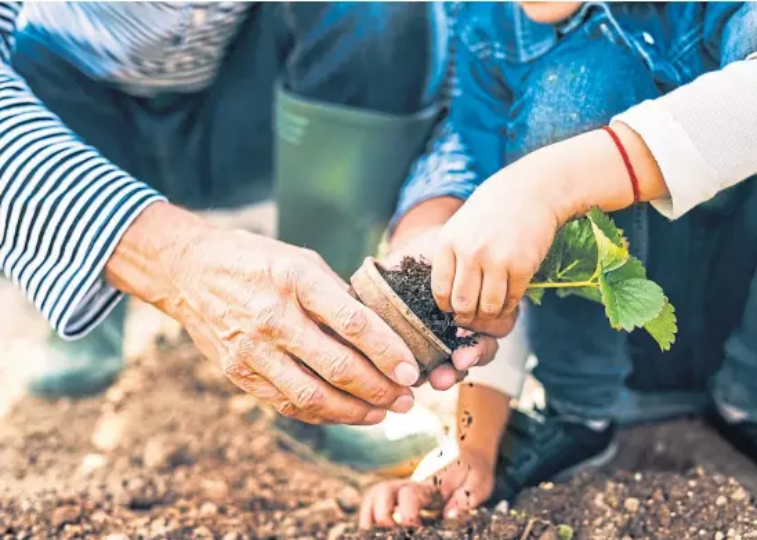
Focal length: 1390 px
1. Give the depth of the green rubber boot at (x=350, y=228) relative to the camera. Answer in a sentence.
The green rubber boot at (x=350, y=228) sits about 128.9 cm away.
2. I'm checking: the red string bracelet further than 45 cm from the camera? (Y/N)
Y.
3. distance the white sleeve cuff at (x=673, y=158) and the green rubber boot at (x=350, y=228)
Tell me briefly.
approx 44.8 cm
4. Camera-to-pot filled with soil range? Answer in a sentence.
The pot filled with soil sits about 91.3 cm away.
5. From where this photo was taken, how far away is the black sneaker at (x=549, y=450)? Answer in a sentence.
I'd estimate 110.8 cm.
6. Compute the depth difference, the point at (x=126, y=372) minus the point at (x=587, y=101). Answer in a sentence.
The point at (x=126, y=372) sits 40.3 cm further back.
